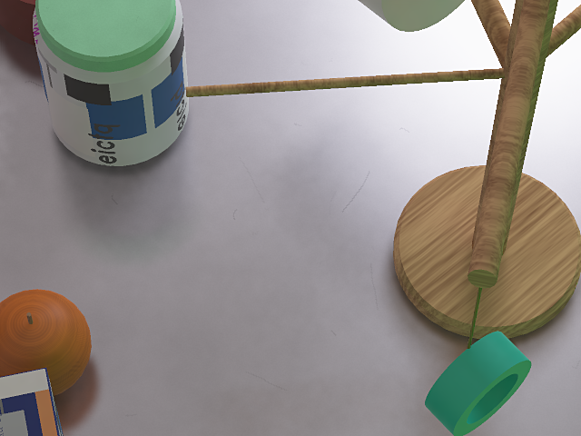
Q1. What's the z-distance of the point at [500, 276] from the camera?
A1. ~47.0 inches

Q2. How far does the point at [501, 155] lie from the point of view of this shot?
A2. ~34.3 inches

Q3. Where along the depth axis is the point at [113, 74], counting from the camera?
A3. ~45.3 inches

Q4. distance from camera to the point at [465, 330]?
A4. ~46.4 inches

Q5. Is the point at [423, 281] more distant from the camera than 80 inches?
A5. no

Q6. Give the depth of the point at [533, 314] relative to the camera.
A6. ~46.5 inches

